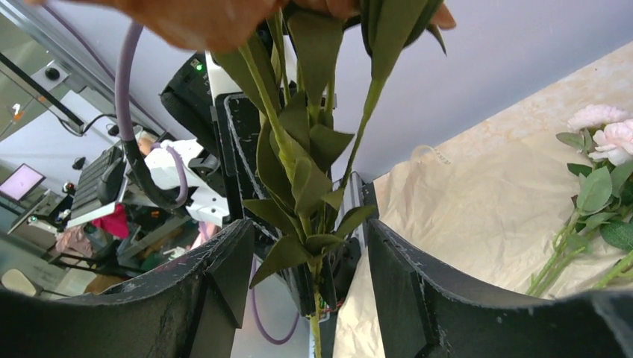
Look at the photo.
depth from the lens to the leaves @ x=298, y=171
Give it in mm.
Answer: Close to 100 mm.
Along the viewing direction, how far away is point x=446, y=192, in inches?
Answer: 23.0 in or so.
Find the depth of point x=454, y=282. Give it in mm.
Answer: About 78 mm from the camera.
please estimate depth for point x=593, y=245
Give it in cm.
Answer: Somewhere near 38.3 cm.
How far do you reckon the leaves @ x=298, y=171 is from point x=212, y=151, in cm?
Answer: Just about 22.1 cm.
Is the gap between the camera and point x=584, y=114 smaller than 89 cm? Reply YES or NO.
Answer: YES
